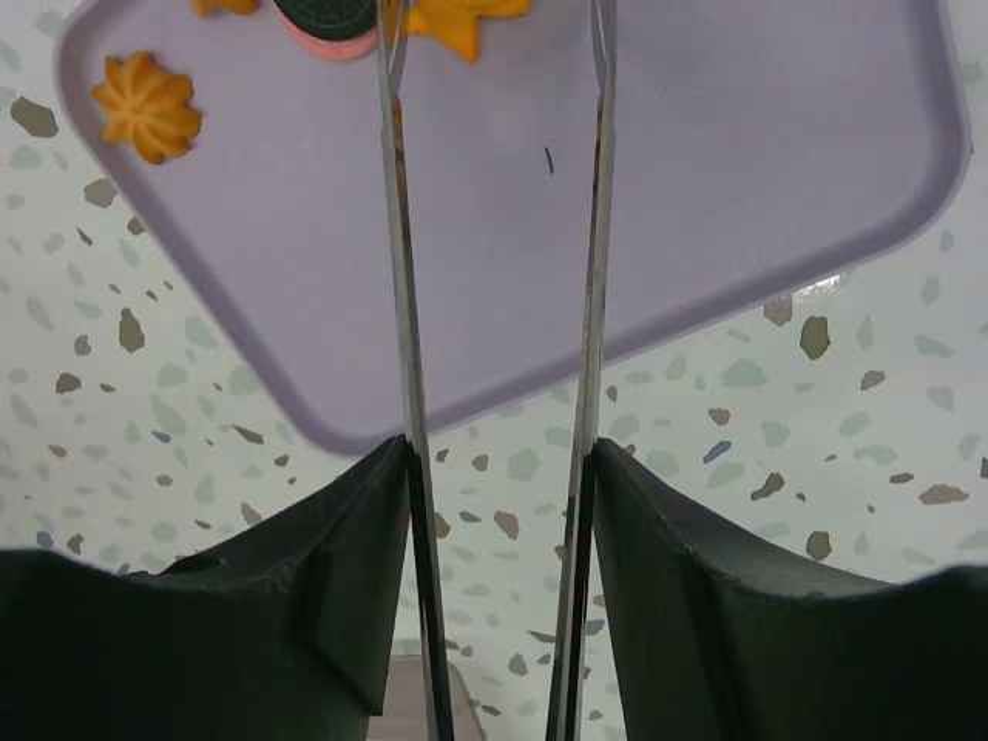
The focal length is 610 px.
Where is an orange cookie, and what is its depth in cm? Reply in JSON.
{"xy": [145, 99], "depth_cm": 24.2}
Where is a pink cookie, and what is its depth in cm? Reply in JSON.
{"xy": [358, 47], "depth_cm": 22.4}
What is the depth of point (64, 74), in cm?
24.5
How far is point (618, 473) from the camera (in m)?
0.118
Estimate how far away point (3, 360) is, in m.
0.328
